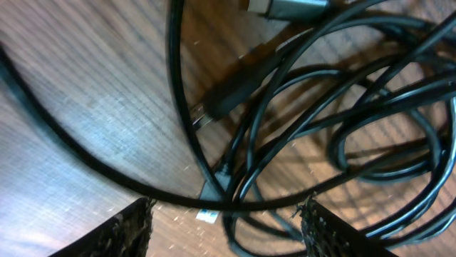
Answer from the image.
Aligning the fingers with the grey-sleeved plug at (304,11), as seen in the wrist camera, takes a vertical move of 0.074 meters up.
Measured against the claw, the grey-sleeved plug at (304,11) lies right.
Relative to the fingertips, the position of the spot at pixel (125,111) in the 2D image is higher.
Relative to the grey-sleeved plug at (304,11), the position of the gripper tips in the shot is lower.
